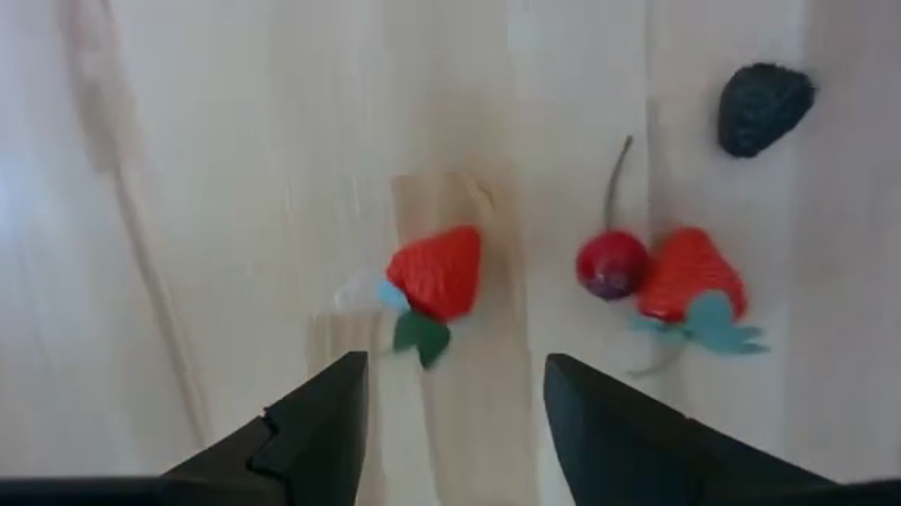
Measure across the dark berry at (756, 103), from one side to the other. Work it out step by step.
True span ≈ 2.4 cm
Opposite edges: (731, 78), (786, 133)
Apparent span = √((786 − 731)² + (133 − 78)²) = 78 px
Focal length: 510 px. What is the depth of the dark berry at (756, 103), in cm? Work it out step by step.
Distance = focal length × true span / apparent span = 510 × 2.4 / 78 = 15.7 cm
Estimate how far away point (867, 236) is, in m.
0.170
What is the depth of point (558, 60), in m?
0.167
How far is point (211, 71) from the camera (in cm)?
17.9
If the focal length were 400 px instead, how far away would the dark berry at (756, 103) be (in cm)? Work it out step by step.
Distance = focal length × true span / apparent span = 400 × 2.4 / 78 = 12.3 cm
